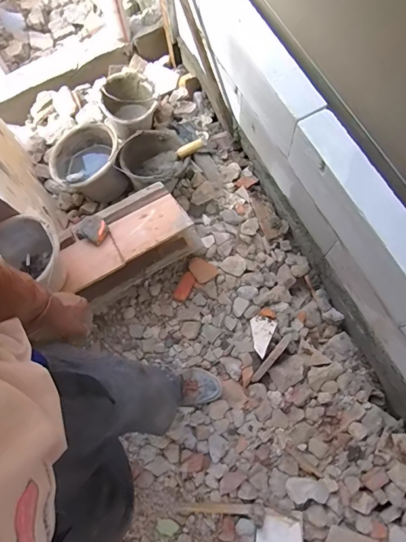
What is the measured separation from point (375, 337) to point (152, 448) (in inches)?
33.25

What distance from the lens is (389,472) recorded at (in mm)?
1281

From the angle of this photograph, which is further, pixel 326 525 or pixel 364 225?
pixel 326 525

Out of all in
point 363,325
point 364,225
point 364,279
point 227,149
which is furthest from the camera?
point 227,149

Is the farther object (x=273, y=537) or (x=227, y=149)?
(x=227, y=149)

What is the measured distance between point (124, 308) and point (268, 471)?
0.758 metres

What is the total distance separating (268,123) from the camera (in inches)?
49.12

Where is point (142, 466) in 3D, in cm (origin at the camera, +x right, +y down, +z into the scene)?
(-20.9, 67.2, 130.1)

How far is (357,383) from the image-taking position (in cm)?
137.8

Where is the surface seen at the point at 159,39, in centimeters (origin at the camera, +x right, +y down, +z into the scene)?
(-20.4, -109.5, 179.4)

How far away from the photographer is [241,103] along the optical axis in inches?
56.01

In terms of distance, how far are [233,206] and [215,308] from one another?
417mm

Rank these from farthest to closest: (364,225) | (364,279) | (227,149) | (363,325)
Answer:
(227,149) > (363,325) > (364,279) > (364,225)

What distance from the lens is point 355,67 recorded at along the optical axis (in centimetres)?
111.4

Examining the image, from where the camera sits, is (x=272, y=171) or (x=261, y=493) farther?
(x=272, y=171)

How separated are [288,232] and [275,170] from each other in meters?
0.257

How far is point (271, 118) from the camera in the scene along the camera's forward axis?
1211 millimetres

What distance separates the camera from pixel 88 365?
1.842ft

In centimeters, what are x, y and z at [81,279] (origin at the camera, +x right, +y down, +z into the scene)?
(-35.9, 2.4, 111.5)

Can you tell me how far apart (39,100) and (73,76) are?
0.199 meters

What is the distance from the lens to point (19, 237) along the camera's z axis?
1.091 meters

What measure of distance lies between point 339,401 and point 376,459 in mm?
216

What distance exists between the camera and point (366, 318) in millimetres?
1256
